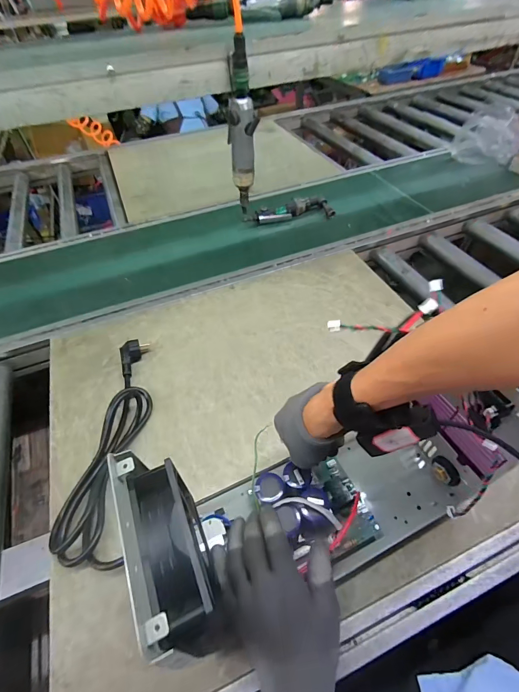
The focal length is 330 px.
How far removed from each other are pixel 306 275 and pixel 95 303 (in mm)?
499

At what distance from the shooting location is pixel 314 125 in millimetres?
1486

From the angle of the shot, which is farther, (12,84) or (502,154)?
(502,154)

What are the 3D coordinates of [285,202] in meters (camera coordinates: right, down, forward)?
(0.072, -0.398, 0.926)

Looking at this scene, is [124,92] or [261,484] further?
[124,92]

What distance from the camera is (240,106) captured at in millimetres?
529

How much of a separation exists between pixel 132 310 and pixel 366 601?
0.638m

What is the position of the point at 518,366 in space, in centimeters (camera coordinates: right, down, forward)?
(15.0, 1.2, 19.3)

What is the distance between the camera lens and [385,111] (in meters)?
1.612

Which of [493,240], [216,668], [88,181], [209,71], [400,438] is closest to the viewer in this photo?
[400,438]

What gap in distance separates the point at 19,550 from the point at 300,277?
792 millimetres

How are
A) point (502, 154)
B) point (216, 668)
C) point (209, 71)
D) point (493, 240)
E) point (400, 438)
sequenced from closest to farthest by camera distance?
point (400, 438), point (216, 668), point (209, 71), point (493, 240), point (502, 154)

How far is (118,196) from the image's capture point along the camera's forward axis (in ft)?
3.625

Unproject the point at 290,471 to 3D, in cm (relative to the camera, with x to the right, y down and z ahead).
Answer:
(3.6, 15.0, 39.8)

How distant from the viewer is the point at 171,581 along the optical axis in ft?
0.782

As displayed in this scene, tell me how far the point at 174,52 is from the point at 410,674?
0.954m

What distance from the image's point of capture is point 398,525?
16.63 inches

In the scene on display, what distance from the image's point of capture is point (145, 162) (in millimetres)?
1219

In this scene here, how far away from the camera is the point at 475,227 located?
91.1 centimetres

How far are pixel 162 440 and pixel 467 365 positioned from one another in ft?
1.466

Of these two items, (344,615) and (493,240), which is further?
(493,240)

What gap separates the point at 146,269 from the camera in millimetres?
826

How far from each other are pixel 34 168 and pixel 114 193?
40.3 centimetres
